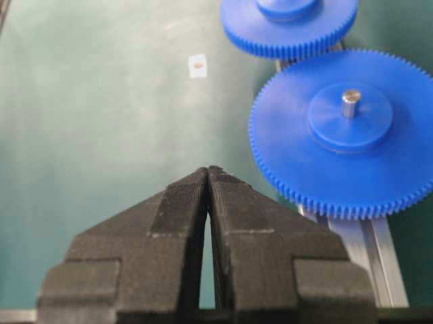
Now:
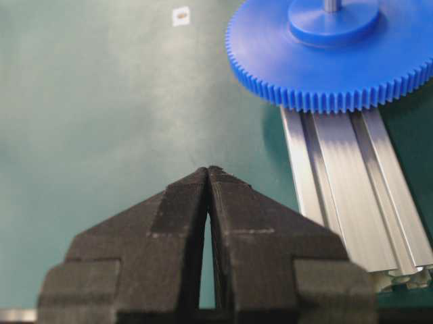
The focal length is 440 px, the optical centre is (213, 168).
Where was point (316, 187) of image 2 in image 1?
hidden
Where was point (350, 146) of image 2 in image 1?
[358, 247]
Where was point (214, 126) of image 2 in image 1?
hidden
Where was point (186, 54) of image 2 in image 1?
[204, 113]
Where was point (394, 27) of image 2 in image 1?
[404, 137]
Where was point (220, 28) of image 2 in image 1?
[236, 86]
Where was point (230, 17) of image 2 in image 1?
[245, 73]
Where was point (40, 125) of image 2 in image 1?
[67, 181]
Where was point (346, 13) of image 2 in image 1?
[362, 121]
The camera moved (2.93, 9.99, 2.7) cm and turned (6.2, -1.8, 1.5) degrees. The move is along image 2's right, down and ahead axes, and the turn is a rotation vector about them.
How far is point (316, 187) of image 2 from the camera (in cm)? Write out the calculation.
Match in image 1: hidden, so can't triangulate
Depth ≈ 26.8 cm
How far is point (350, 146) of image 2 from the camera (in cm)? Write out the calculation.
Match in image 1: (358, 247)
Lens distortion: small
Without the rotation = (358, 247) rotated by (-6.2, 1.8, -1.5) degrees = (380, 294)
Parallax in y = 294 − 146 = 148 px
Pixels from centre = 294 − 168 = 126 px
Depth = (focal length × move down − pixels from centre × move ahead) / parallax = (440 × 9.99 − 126 × 2.7) / 148 = (4395.6 − 340.2) / 148 = 4055.4 / 148 = 27.4 cm
